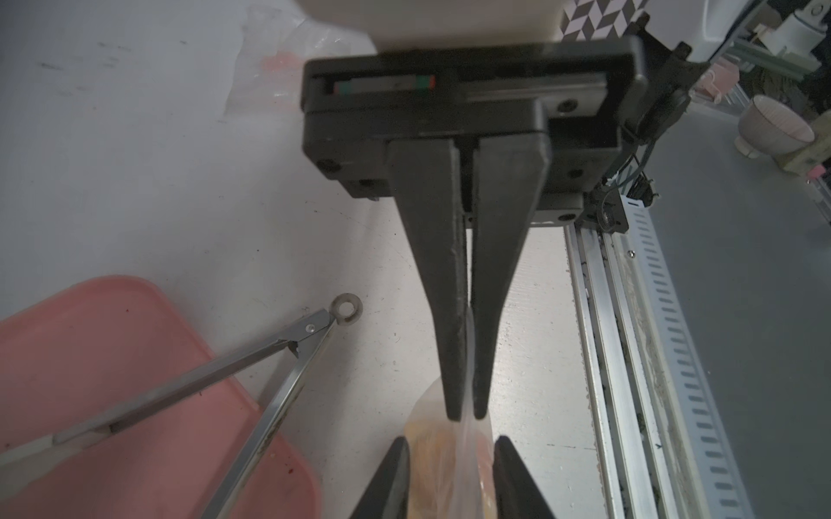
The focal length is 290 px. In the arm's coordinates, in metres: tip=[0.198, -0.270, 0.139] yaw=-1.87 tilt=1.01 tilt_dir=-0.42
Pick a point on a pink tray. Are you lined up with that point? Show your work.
Pink tray: at (105, 341)
Spot straight below the gripper: (401, 447)
Offset right in the image: about -0.195 m
Offset up in the image: about 0.056 m
Image right, in the arm's axes = (cos(yaw), sin(yaw)) = (cos(-1.87), sin(-1.87)) = (-0.295, -0.956)
Image up, in the arm's axes = (-sin(yaw), cos(yaw)) = (0.956, -0.295)
Move = offset right * image right + offset up * image up = -0.195 * (-0.295, -0.956) + 0.056 * (0.956, -0.295) = (0.111, 0.170) m
New position = tip + move = (0.198, -0.270) + (0.111, 0.170) = (0.309, -0.100) m
Distance to move = sqrt(0.111^2 + 0.170^2) = 0.203 m
Lined up (within 0.02 m)? 0.203 >= 0.02, so no
